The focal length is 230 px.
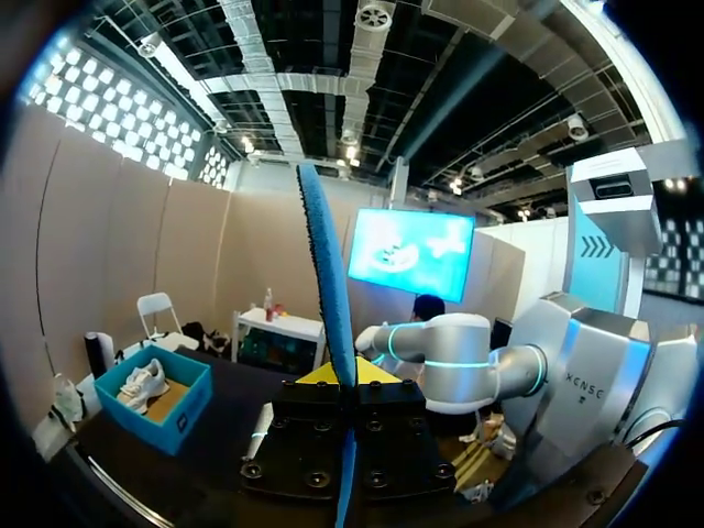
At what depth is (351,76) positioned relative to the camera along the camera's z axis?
2817 mm

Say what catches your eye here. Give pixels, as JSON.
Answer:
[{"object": "insole", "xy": [329, 275]}]

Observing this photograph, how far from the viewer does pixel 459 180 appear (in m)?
6.246

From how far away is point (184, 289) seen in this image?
2.124m

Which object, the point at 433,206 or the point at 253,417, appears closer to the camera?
the point at 253,417

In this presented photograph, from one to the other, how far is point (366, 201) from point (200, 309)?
244.53 inches

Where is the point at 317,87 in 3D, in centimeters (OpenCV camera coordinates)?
(-58.4, -322.6, 317.0)

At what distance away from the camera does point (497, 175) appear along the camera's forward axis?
5.179m

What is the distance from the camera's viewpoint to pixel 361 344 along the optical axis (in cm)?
71.3

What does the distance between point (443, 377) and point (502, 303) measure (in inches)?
102.58

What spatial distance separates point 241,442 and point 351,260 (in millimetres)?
1768

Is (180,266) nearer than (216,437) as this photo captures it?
No

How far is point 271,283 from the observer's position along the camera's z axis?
2.384m

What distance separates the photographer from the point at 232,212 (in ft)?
7.961

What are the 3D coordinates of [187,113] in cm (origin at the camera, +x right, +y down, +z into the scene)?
(-435.5, -416.2, 400.3)

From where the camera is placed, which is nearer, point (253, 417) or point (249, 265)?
point (253, 417)

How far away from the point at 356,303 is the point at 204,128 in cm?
689.3

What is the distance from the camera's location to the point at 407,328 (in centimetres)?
50.5
